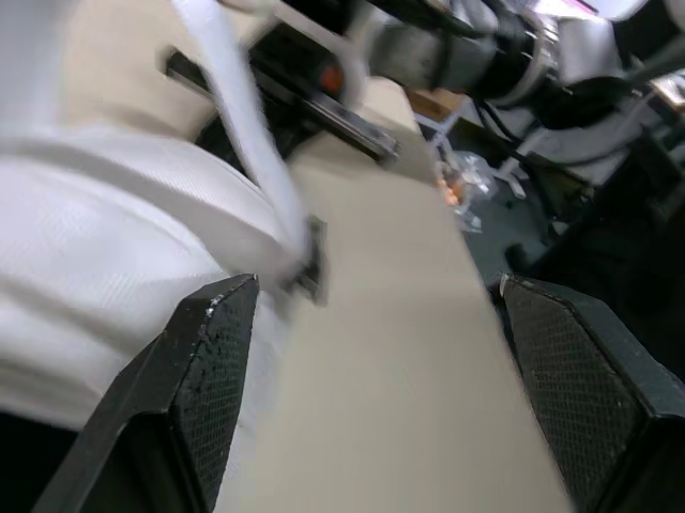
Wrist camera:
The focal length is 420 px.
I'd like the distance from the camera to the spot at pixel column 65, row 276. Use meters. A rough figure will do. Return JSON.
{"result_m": 0.08}

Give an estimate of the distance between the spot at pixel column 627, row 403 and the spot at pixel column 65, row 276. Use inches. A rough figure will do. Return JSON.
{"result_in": 4}

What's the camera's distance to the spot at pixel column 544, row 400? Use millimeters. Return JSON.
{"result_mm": 83}

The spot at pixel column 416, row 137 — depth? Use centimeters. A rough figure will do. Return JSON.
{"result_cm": 37}

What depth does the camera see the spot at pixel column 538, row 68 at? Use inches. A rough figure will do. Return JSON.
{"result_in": 12}

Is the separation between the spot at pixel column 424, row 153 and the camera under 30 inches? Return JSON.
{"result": true}

